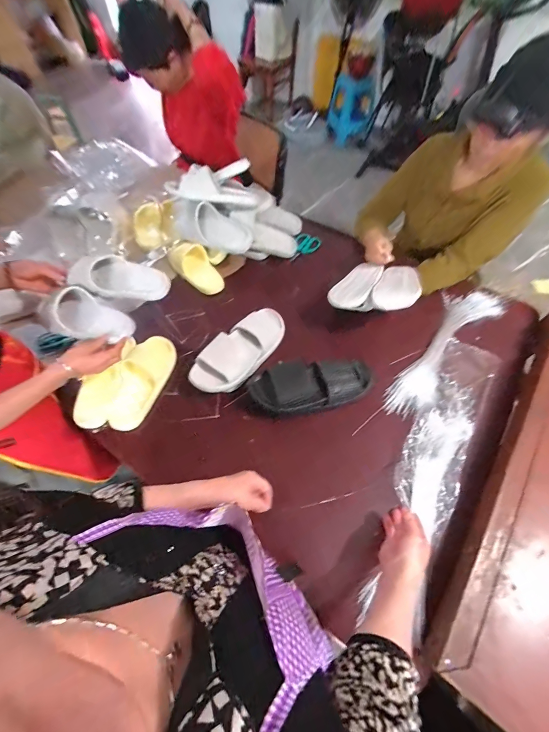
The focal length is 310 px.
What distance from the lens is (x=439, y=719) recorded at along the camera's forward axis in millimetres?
621

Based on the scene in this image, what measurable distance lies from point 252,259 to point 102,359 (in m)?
0.570

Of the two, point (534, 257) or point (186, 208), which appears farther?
point (534, 257)

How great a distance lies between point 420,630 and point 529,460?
366 mm

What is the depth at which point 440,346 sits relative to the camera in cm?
81.7

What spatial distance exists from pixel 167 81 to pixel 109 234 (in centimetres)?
68.4

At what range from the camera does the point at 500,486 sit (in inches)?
22.38

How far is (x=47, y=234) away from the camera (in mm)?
1019

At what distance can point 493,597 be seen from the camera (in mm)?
489

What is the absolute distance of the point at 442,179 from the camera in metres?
0.951

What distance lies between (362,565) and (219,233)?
0.925 metres

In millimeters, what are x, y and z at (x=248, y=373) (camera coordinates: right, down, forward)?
(-64, 18, 745)

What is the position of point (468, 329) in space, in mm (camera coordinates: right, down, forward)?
(534, -100, 851)

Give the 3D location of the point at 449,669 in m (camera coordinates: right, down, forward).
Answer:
(0.253, 0.439, 0.447)

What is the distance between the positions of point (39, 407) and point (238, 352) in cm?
47.1

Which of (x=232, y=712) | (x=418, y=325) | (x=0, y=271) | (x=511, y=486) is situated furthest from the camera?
(x=418, y=325)

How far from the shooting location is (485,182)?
0.864 meters

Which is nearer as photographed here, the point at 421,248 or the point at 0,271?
the point at 0,271

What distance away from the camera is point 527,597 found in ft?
1.595

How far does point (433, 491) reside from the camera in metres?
0.633

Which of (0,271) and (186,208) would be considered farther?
(186,208)

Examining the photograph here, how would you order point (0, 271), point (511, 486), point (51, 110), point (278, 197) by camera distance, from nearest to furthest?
point (511, 486) → point (0, 271) → point (278, 197) → point (51, 110)

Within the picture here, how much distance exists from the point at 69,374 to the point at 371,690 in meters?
0.659
